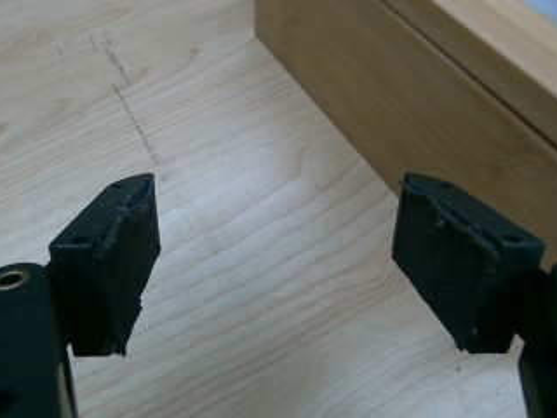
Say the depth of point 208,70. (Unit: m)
It's about 0.222 metres away.
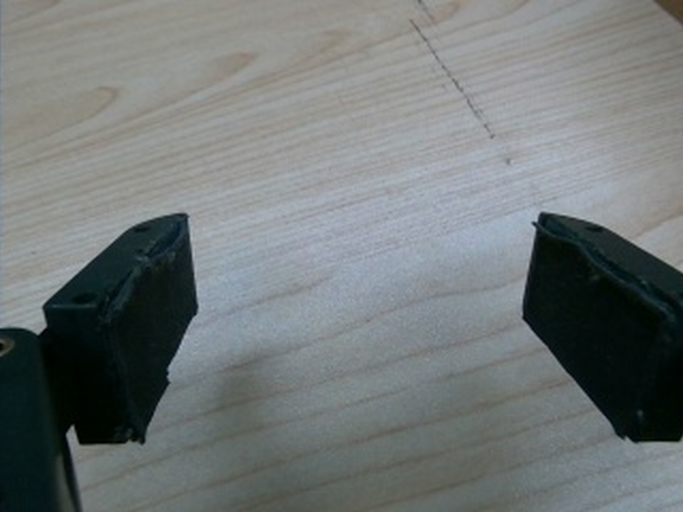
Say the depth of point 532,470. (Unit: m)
It's about 0.103 metres away.
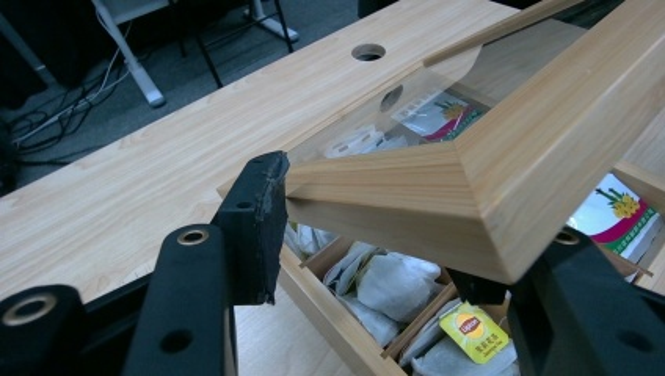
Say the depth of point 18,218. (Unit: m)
It's about 0.353 metres away.
